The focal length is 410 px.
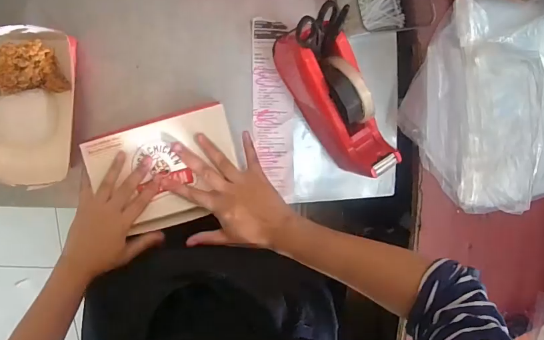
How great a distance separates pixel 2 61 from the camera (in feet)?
1.34

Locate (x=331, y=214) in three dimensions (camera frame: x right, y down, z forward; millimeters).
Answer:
(178, 135, 1223)

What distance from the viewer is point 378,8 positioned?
1.776 feet

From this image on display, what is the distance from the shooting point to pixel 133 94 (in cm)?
51.3

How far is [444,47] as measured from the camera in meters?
0.55

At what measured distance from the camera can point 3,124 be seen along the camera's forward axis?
43.5cm

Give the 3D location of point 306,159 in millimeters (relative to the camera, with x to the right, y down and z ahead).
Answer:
(53, -16, 637)

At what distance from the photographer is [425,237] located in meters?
0.61

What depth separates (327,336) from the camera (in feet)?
1.39

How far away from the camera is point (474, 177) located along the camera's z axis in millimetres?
581

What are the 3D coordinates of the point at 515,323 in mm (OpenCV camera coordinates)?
(477, 300, 655)

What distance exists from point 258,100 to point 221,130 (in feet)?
0.29

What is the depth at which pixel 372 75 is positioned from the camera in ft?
1.94
